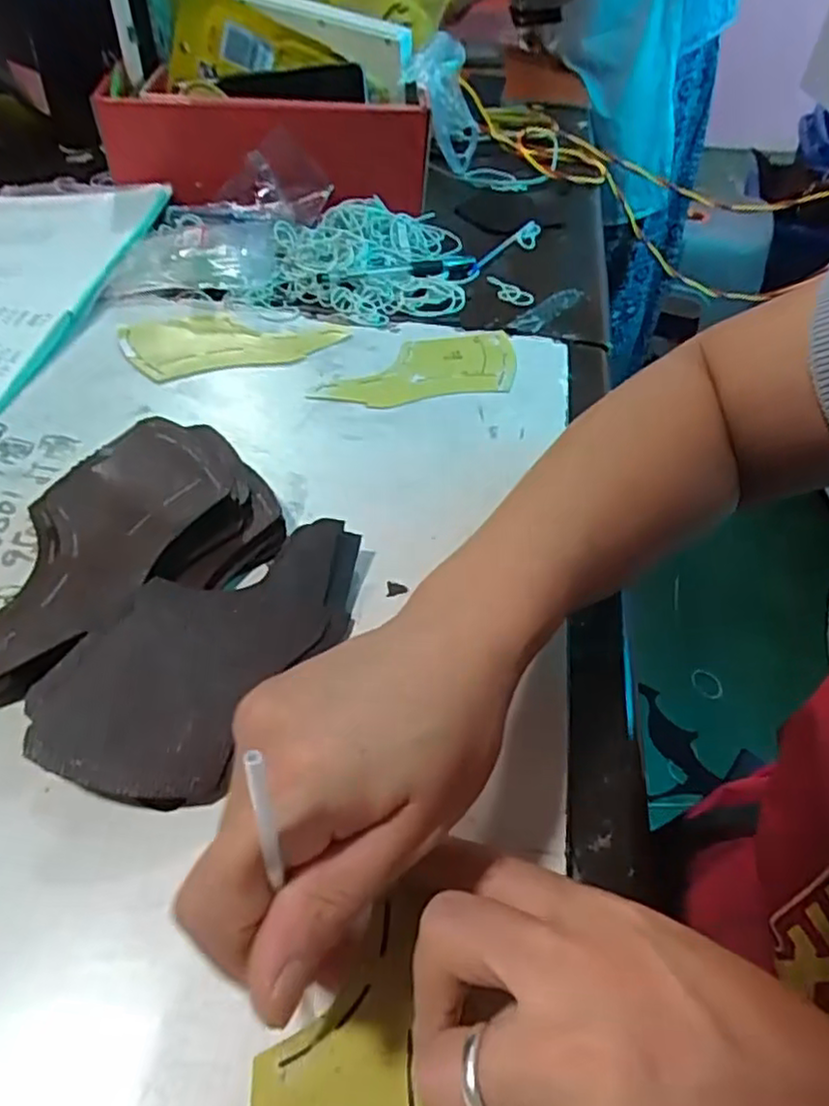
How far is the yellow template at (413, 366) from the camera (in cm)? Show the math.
Edge pixels: (311, 394), (517, 364)
Actual size ≈ 14.3 cm
Apparent size = √((517 − 311)² + (394 − 364)²) = 208 px
Focal length ≈ 680 px
Distance from the camera = focal length × actual size / apparent size = 680 × 14.3 / 208 = 46.8 cm
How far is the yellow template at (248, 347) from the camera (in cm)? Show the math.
Edge pixels: (124, 356), (346, 327)
Actual size ≈ 16.0 cm
Apparent size = √((346 − 124)² + (356 − 327)²) = 224 px
Distance from the camera = focal length × actual size / apparent size = 680 × 16.0 / 224 = 48.6 cm
